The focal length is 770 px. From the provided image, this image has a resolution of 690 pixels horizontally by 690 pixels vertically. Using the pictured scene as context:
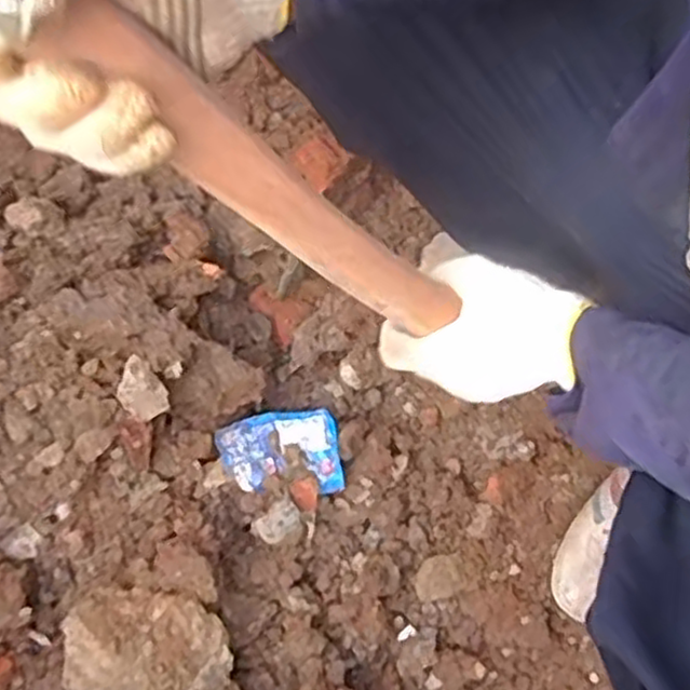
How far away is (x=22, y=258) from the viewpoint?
667 millimetres

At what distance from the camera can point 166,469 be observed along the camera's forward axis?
62.9cm

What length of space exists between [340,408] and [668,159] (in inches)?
15.42

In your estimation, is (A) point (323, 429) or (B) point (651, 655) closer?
(B) point (651, 655)

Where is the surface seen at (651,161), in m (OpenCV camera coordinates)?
(0.162, -0.097, 0.393)

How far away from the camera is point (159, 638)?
547mm

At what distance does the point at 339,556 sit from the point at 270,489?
0.088 m

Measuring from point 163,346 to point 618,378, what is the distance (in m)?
0.340

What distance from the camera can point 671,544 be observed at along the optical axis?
37.6 cm

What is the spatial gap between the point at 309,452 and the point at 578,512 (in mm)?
240

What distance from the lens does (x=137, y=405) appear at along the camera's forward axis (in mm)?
587

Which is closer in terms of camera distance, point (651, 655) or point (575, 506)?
point (651, 655)

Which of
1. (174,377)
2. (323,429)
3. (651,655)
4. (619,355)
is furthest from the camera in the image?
(323,429)

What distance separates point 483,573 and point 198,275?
349mm

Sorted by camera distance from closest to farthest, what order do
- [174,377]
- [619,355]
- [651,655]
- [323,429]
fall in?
[651,655]
[619,355]
[174,377]
[323,429]

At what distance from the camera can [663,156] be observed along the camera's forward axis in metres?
0.381

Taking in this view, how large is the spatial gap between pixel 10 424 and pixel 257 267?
24.6cm

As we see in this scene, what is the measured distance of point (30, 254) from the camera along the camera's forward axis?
66.8 cm

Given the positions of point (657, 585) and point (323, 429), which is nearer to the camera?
point (657, 585)

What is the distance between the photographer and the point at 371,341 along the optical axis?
69.4 cm

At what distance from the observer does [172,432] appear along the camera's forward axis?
2.108ft

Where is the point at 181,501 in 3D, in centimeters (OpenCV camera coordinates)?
(-12.6, 12.2, 62.0)

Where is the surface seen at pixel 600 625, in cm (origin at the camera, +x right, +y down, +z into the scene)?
(11.8, 12.9, 35.0)
